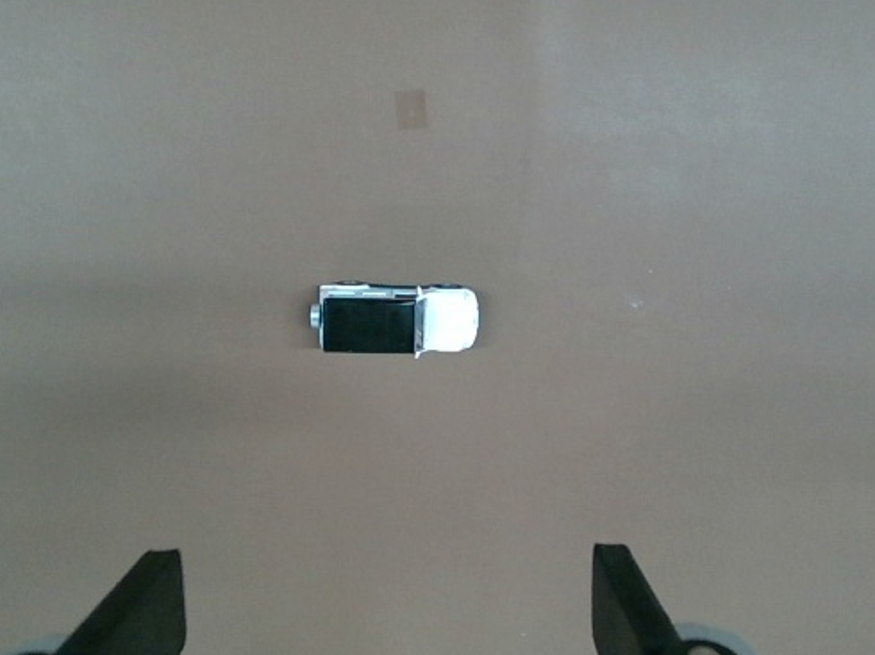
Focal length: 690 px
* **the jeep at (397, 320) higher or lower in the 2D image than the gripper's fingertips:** Higher.
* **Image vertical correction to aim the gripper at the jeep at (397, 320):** Up.
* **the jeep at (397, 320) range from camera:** 20.8 in.
